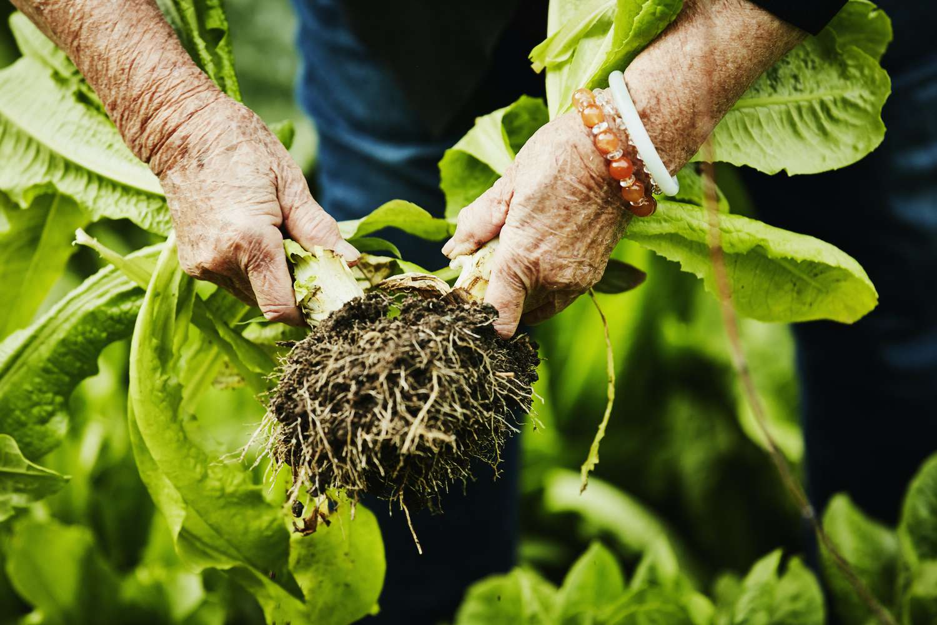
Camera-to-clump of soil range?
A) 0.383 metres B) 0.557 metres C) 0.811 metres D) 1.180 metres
B) 0.557 metres
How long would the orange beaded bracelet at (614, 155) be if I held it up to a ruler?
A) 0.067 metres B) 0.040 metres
A) 0.067 metres
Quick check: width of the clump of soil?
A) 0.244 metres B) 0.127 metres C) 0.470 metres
B) 0.127 metres
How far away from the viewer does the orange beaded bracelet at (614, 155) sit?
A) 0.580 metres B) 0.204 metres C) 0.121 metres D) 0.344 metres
A) 0.580 metres
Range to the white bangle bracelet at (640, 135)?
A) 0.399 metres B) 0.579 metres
B) 0.579 metres
